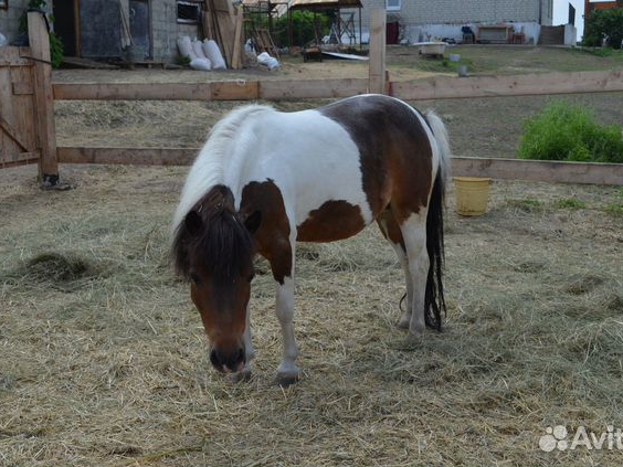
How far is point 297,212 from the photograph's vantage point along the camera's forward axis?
3.26 meters

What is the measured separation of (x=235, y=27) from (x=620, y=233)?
585 inches

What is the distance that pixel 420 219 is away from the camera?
378 cm

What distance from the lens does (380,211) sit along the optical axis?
3.63 m

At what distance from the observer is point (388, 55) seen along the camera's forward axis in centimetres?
2720

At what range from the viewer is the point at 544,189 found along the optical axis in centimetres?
751

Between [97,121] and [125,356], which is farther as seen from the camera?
[97,121]

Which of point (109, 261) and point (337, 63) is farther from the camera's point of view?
point (337, 63)

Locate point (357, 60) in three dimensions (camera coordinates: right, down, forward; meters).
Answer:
(1.68, -6.37, 24.82)

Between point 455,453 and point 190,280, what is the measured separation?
1.24m

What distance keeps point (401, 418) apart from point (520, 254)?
2.72m

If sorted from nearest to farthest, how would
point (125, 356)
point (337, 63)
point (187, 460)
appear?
point (187, 460) → point (125, 356) → point (337, 63)

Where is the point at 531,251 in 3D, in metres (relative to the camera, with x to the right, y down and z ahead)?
(1.73, 0.14, 5.31)

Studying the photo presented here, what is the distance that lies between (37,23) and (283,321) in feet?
19.1

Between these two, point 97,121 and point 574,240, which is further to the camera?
point 97,121

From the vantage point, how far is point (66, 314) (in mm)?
4063

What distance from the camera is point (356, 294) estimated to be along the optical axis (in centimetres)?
444

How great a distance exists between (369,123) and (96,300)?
205 centimetres

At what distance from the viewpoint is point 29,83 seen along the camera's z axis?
753 centimetres

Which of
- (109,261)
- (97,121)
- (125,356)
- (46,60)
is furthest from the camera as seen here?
(97,121)

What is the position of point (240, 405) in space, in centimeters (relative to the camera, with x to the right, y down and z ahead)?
(-32, 78, 304)

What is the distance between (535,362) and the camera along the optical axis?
3347mm

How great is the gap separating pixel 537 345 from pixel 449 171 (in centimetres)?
112
